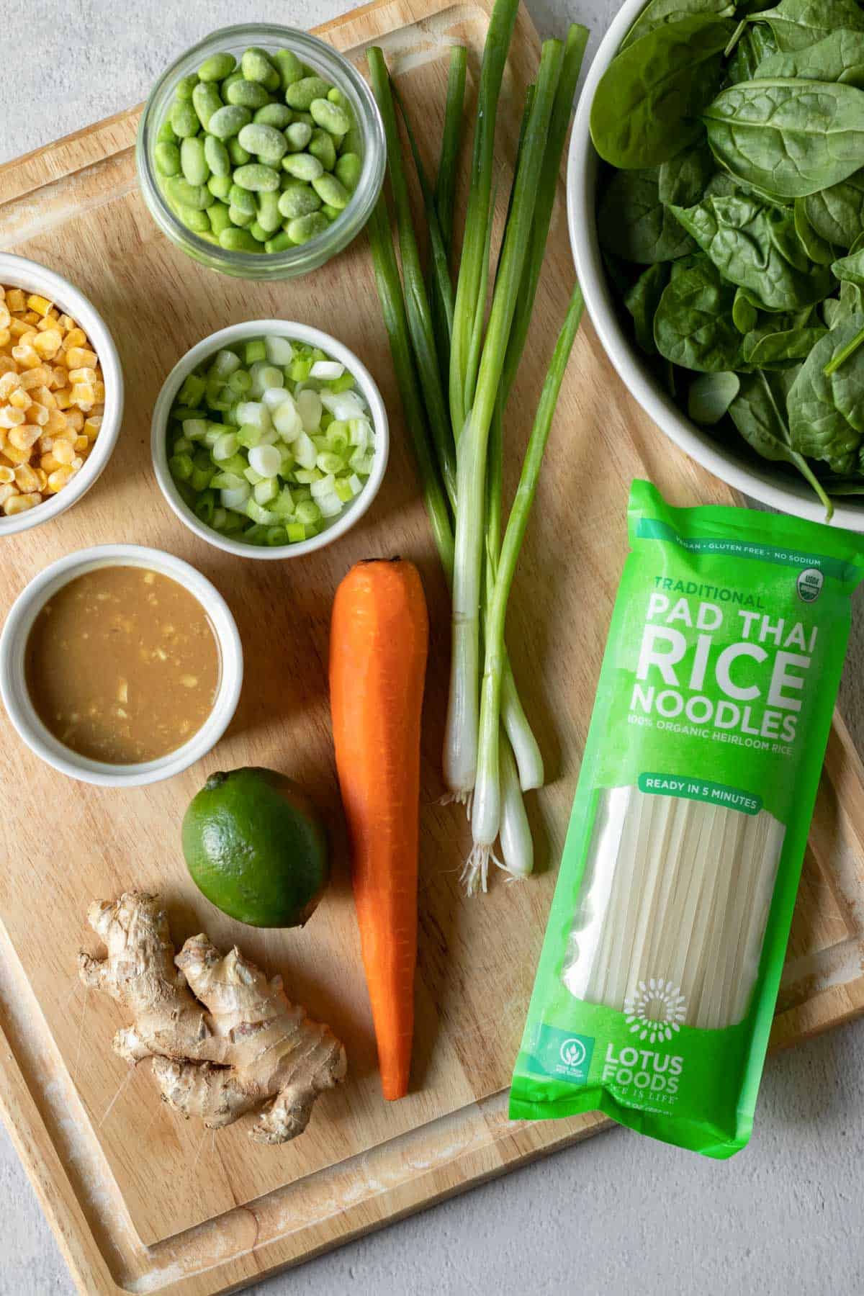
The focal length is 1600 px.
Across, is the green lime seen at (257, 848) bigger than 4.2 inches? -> no
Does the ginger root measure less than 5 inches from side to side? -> yes
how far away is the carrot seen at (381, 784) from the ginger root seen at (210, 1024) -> about 4.5 inches
